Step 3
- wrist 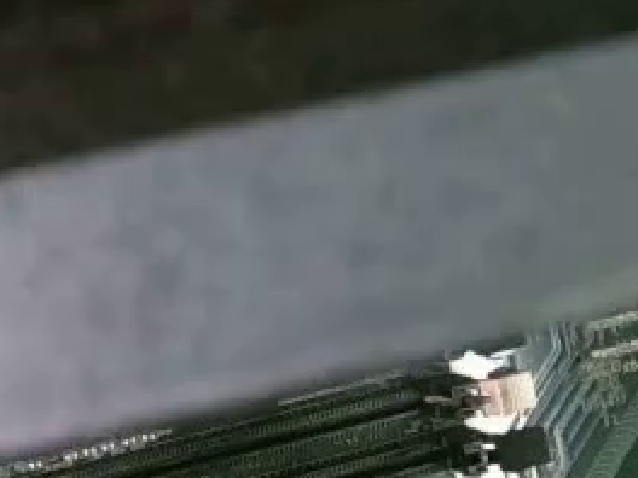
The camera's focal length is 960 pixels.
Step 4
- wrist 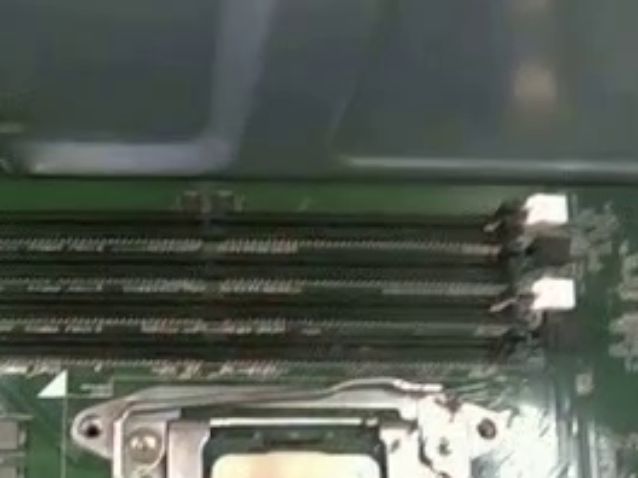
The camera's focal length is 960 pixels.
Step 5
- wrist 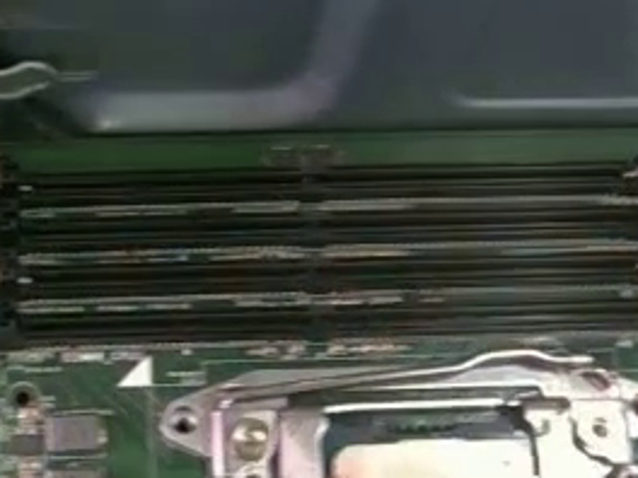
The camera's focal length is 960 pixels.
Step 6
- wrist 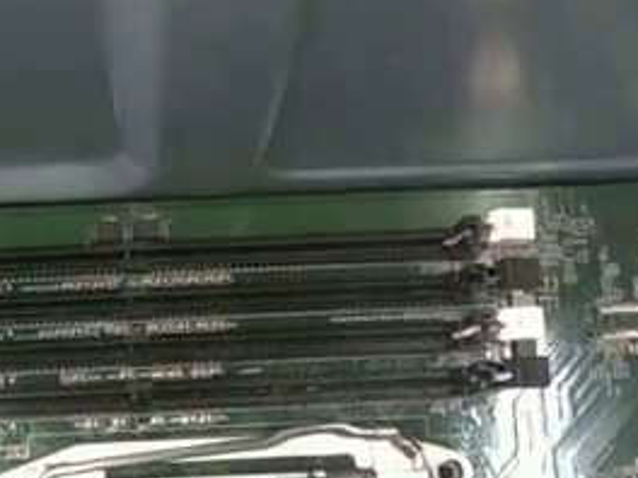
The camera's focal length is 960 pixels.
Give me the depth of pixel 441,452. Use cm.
21.0 centimeters.
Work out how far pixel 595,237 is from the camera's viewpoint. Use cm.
22.8 centimeters.
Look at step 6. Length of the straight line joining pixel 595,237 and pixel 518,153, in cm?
3.1 centimeters.
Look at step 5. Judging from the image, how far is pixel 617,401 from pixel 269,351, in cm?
7.2 centimeters.
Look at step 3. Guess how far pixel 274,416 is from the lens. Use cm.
17.3 centimeters.
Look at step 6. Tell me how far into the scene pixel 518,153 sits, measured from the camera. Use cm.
21.4 centimeters.
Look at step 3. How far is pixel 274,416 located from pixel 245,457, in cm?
0.9 centimeters.
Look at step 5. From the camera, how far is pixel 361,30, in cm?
18.8 centimeters.
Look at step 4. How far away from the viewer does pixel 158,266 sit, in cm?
23.6 centimeters.
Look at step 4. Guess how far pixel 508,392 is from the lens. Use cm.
24.1 centimeters.
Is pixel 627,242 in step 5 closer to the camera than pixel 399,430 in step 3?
Nope.
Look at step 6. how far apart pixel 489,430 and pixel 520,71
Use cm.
8.2 centimeters.
